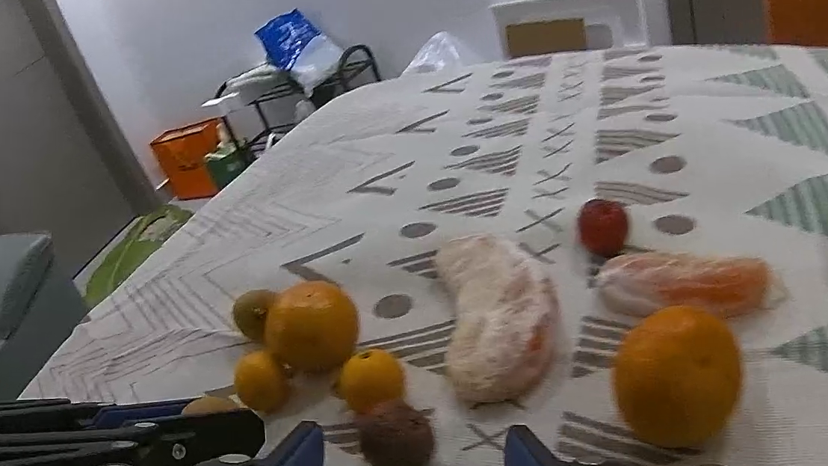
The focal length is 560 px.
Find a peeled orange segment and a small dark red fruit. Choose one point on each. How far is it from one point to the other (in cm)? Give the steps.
Peeled orange segment: pixel (639, 284), depth ~ 19.2 cm
Small dark red fruit: pixel (601, 220), depth ~ 22.4 cm
Gap in the image plane ~ 2.8 cm
Depth gap = 22.4 - 19.2 = 3.2 cm
Distance = sqrt(gap in the image plane**2 + depth gap**2) = sqrt(2.8**2 + 3.2**2) = 4.3 cm
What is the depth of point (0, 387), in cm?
118.3
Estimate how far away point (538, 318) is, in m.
0.194
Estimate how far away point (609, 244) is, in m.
0.225
